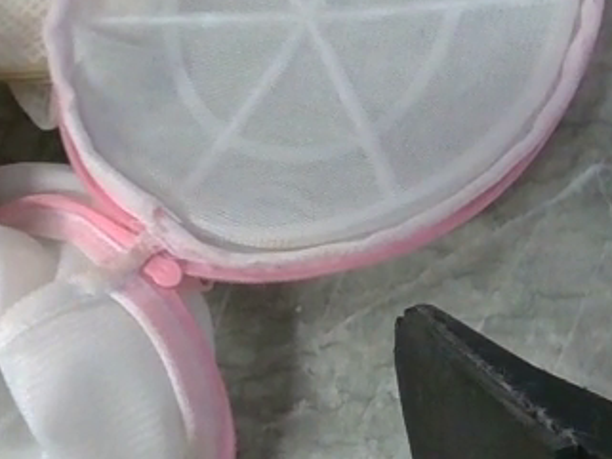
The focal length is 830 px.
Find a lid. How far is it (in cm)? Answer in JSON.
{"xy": [326, 12], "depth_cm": 24.6}
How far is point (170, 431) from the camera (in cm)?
22.1
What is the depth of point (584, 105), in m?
0.211
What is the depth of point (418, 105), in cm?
22.9
